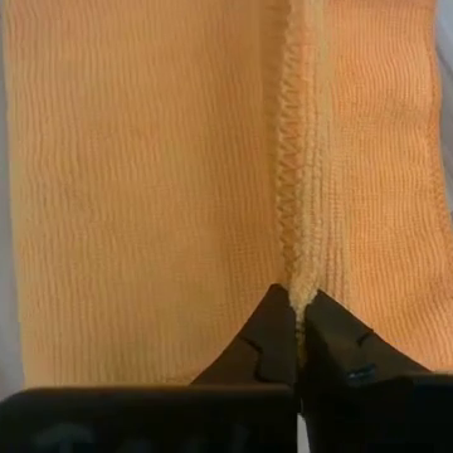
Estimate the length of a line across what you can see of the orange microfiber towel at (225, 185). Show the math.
Actual size ≈ 16.7 cm
Opposite edges: (12, 194), (442, 177)
Size in the image = √((442 - 12)² + (194 - 177)²) = 430 px
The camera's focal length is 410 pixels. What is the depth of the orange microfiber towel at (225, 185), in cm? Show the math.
Distance from the camera = focal length · actual size / size in the image = 410 · 16.7 / 430 = 15.9 cm
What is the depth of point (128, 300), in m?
0.137
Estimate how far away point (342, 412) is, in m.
0.062
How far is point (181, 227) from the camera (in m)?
0.146
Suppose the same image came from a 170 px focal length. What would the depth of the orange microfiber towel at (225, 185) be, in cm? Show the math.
Distance from the camera = focal length · actual size / size in the image = 170 · 16.7 / 430 = 6.6 cm
